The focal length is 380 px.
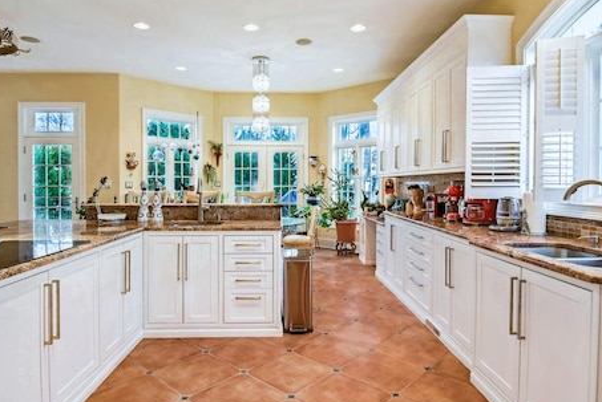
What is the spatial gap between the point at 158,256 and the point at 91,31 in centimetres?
301

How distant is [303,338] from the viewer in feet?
10.0

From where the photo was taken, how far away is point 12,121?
5792 mm

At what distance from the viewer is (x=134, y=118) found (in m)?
6.09

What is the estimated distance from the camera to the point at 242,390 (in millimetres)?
2282

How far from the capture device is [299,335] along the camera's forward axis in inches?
123

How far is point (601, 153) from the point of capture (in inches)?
96.2

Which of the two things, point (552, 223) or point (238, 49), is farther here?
point (238, 49)

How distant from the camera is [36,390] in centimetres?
169

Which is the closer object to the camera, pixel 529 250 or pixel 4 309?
pixel 4 309

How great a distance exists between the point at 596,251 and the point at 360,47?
3688 mm

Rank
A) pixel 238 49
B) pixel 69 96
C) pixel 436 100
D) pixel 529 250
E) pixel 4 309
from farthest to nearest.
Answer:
pixel 69 96, pixel 238 49, pixel 436 100, pixel 529 250, pixel 4 309

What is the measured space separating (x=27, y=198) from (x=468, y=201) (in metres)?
6.43

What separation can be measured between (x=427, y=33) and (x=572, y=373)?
3.88 metres

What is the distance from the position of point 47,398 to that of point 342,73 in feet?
18.2

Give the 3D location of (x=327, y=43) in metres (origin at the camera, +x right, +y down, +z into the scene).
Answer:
(0.32, -1.98, 4.67)

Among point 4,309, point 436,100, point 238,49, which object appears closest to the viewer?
point 4,309

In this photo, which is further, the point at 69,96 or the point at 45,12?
the point at 69,96

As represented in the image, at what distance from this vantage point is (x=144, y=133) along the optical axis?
20.4 ft

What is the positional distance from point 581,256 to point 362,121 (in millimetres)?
5148

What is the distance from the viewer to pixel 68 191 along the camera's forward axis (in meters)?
5.93

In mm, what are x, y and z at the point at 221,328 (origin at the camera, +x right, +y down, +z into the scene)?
(-655, 1035, 3055)

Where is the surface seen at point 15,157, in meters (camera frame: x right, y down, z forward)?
(-4.62, -0.71, 5.84)
